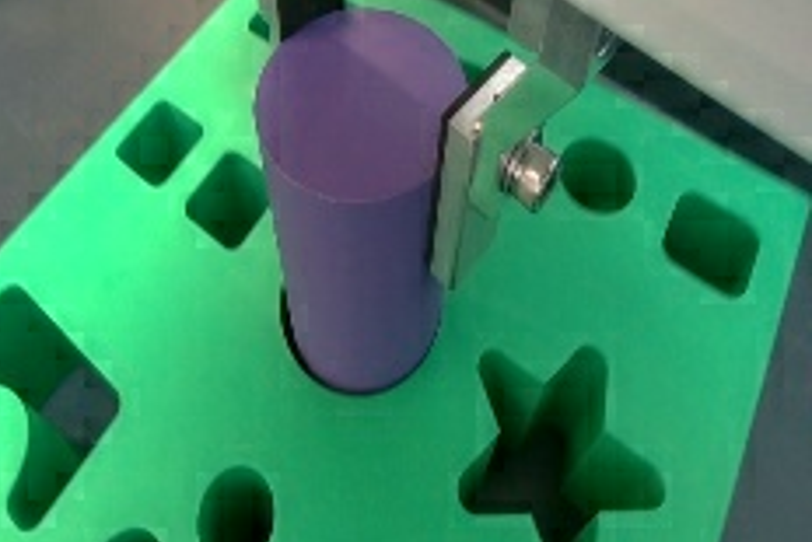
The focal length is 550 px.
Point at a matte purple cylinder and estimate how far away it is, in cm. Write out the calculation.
Pixel: (351, 110)
Opposite edges: (271, 191), (432, 208)
Apparent span = sqrt((432 - 271)^2 + (208 - 191)^2) = 162 px
Actual span: about 3.6 cm
Distance from the camera = focal length * actual span / apparent span = 550 * 3.6 / 162 = 12.2 cm
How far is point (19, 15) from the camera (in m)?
0.33
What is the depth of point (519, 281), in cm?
17.8
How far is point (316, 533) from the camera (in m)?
0.15
